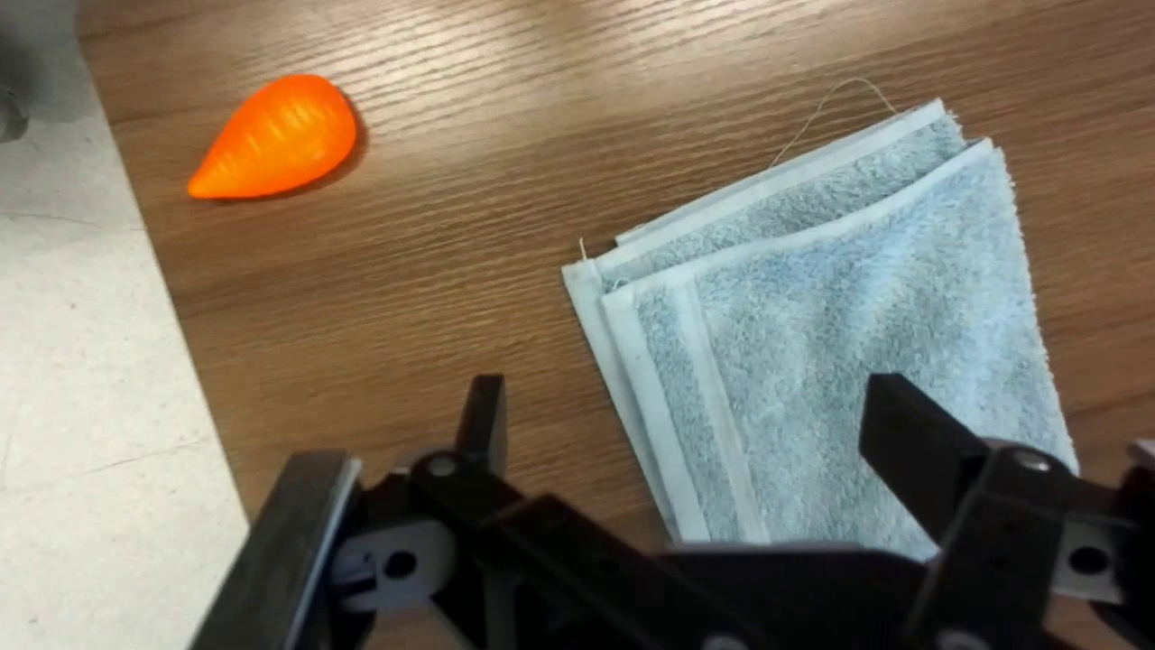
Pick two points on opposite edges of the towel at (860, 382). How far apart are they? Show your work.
Real size ≈ 17.6 cm
Edge pixels: (654, 457), (1036, 319)
Apparent size = √((1036 - 654)² + (457 - 319)²) = 406 px
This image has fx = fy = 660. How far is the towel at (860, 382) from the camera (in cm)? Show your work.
Distance = focal length × real size / apparent size = 660 × 17.6 / 406 = 28.6 cm
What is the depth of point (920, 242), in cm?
27.4
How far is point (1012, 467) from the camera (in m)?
0.109
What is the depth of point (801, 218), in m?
0.273
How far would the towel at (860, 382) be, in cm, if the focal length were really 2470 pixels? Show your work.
Distance = focal length × real size / apparent size = 2470 × 17.6 / 406 = 107.1 cm
